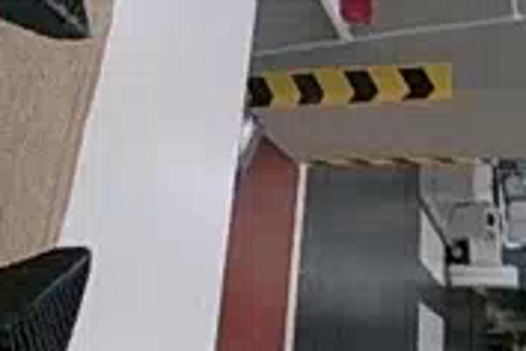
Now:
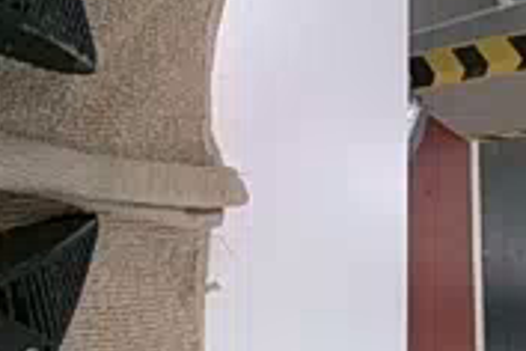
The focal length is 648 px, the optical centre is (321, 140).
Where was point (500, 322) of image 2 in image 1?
[308, 339]
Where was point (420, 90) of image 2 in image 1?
[257, 109]
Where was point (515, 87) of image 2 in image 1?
[346, 118]
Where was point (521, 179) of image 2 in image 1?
[343, 206]
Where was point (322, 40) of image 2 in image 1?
[170, 53]
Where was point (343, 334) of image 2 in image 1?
[158, 318]
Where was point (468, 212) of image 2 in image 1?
[290, 232]
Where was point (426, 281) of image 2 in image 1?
[242, 295]
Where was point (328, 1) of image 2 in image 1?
[180, 19]
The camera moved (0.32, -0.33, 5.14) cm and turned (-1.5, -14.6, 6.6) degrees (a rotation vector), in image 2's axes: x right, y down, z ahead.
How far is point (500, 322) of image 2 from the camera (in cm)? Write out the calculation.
Match in image 1: (308, 339)
Lens distortion: small
Corrected for the turn = (308, 339) rotated by (1.5, 14.6, -6.6) degrees = (498, 317)
Shift in y = 317 - 322 = -5 px, too small to triangulate
Depth by eye: about 312.8 cm
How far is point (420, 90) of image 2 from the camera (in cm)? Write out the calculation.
Match in image 1: (257, 109)
Lens distortion: small
Corrected for the turn = (257, 109) rotated by (1.5, 14.6, -6.6) degrees = (419, 90)
Shift in x = 419 - 420 = -1 px, too small to triangulate
Depth by eye: about 228.8 cm
